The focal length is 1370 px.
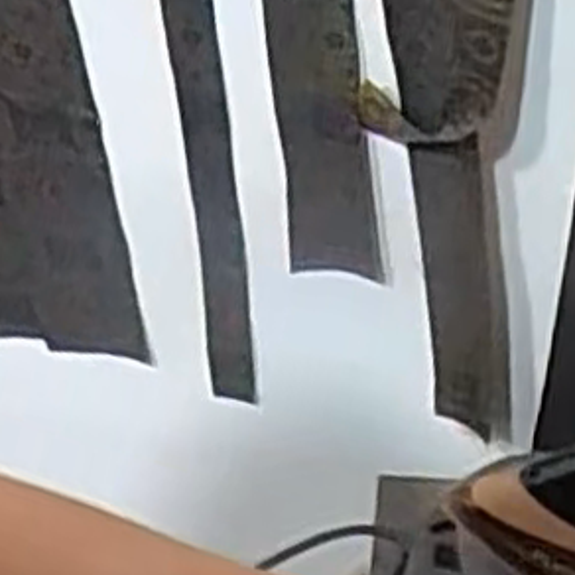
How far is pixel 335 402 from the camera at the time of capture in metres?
0.832

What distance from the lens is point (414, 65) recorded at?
2.145 feet

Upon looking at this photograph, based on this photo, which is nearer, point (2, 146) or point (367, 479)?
point (2, 146)

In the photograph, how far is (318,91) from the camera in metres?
0.677

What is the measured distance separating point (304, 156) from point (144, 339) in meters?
0.180

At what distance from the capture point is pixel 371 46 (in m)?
0.653

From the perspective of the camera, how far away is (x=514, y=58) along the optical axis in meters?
0.635

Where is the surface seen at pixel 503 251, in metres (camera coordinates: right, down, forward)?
(0.114, -0.020, 0.729)

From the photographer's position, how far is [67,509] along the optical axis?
1.488ft

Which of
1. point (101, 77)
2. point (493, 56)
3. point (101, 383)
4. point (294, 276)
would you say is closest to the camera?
point (493, 56)

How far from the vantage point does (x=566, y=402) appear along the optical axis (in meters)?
0.814

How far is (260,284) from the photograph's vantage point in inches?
30.75

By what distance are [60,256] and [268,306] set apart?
0.125 m

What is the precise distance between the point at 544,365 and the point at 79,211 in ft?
0.933

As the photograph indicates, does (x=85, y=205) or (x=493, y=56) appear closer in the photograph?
(x=493, y=56)

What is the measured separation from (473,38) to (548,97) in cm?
5.7

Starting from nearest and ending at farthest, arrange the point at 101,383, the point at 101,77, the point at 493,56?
the point at 493,56 → the point at 101,77 → the point at 101,383

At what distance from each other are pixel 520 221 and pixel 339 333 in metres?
0.132

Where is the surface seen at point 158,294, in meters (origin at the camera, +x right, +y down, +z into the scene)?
(-0.076, 0.004, 0.801)

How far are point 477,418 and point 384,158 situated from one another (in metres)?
0.196

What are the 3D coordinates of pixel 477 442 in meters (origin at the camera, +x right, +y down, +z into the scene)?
(0.114, 0.092, 0.829)

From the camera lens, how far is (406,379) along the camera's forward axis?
805mm

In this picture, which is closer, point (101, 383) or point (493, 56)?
point (493, 56)
